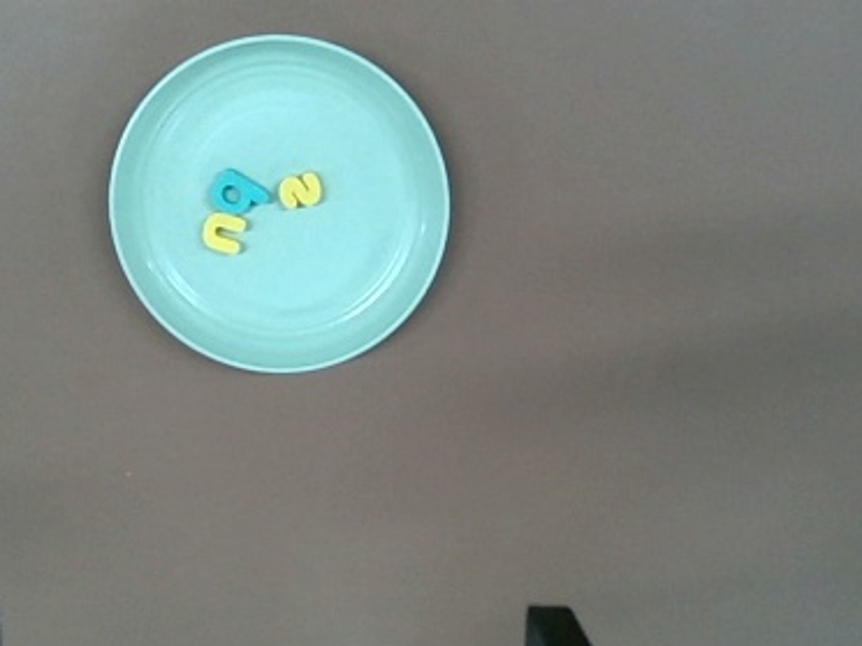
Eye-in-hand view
how wide the blue plate located at column 327, row 279 is? Tell me briefly.
Answer:
roughly 198mm
How far away does the blue plate located at column 327, row 279 sit from the point where this was shot? Tell me briefly.
Answer:
554mm.
